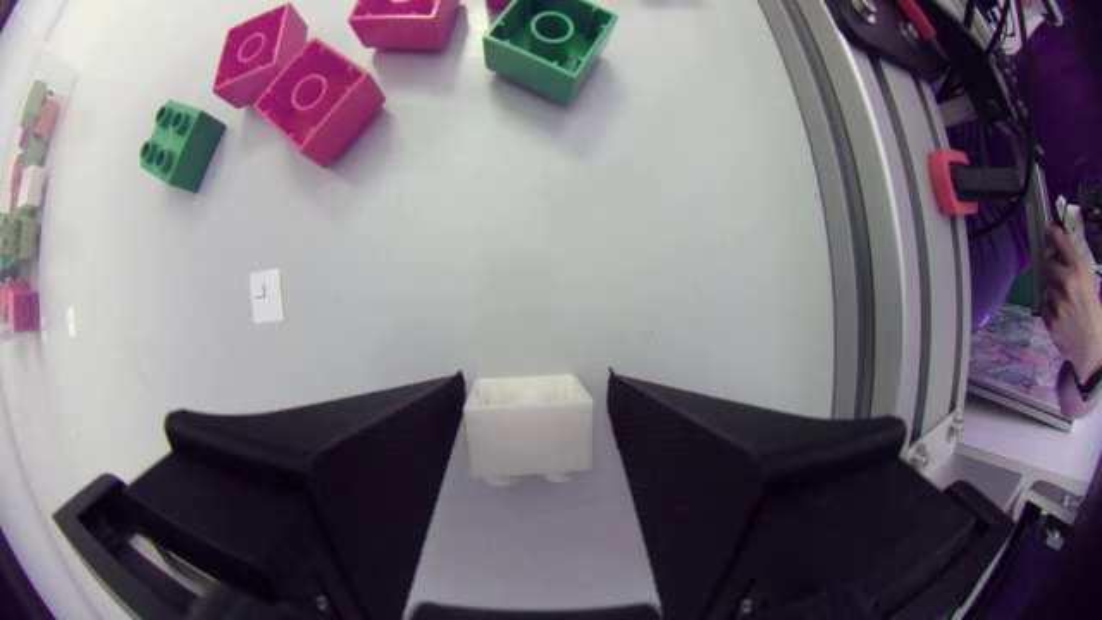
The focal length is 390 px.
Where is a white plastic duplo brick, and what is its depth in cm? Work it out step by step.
Location: (526, 412)
Edges: (464, 433), (592, 426)
Size in the image = sqrt((592 - 464)^2 + (433 - 426)^2) = 128 px
Real size: about 3.1 cm
Depth = focal length * real size / size in the image = 390 * 3.1 / 128 = 9.4 cm
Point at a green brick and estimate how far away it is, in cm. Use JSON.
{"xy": [544, 40], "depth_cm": 10.2}
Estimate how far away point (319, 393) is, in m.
0.117
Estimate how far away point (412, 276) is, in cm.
12.0
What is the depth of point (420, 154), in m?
0.120
